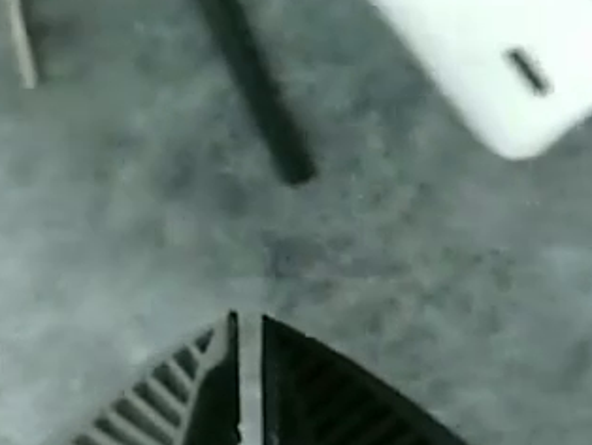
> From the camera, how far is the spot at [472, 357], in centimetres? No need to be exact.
14 cm
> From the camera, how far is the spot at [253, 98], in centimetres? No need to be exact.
13 cm
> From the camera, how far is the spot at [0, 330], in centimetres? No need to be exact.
15 cm
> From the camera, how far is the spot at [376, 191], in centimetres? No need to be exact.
13 cm
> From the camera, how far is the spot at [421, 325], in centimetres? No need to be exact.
14 cm
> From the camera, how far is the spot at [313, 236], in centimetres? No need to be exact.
13 cm
